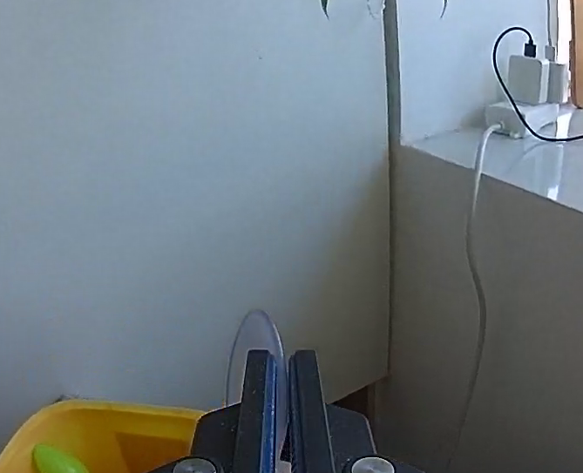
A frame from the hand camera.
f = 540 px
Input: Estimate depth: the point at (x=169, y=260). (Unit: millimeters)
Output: 470 mm.
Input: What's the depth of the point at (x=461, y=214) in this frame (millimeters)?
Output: 488 mm.
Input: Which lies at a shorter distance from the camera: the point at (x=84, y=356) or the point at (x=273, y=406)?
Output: The point at (x=273, y=406).
